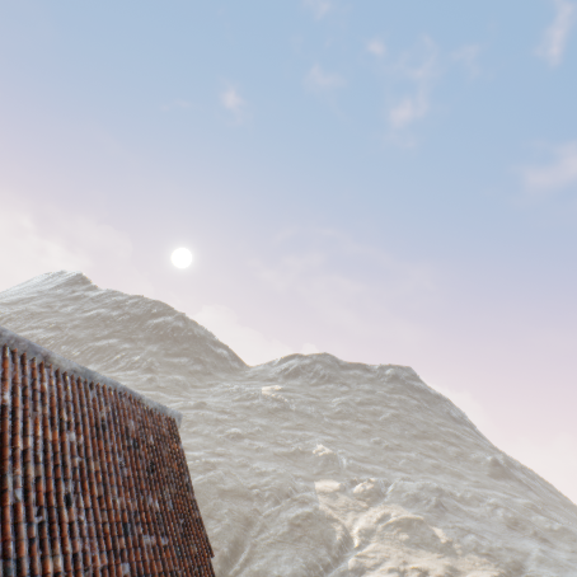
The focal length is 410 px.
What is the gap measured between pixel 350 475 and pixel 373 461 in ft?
34.0

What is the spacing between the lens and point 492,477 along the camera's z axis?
254ft

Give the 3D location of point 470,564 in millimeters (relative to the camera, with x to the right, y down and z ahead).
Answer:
(15925, 24565, 40741)

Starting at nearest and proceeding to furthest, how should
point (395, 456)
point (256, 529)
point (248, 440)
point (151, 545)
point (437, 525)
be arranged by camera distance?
point (151, 545) → point (256, 529) → point (437, 525) → point (248, 440) → point (395, 456)

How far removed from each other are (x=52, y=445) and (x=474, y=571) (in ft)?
146

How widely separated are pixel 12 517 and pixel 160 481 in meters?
4.21

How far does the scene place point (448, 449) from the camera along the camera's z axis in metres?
85.1

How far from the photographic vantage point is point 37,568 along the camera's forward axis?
496cm

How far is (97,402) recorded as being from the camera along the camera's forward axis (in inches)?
311

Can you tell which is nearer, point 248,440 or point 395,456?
point 248,440

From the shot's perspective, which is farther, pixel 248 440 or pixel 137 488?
pixel 248 440

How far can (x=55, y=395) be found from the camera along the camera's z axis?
678 centimetres

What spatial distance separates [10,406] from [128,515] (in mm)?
3023

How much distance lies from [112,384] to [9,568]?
4.32 m

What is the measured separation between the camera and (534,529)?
177 ft

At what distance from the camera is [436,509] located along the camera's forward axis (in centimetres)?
5160

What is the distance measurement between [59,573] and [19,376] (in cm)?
277

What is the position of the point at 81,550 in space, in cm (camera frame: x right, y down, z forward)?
(-298, 372, 587)

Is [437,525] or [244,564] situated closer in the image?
[244,564]

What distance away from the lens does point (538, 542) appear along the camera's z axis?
5136cm

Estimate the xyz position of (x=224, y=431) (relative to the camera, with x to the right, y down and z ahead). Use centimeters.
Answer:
(-1022, 2151, 6320)

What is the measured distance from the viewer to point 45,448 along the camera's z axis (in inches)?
239

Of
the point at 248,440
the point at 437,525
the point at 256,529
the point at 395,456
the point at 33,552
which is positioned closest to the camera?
the point at 33,552
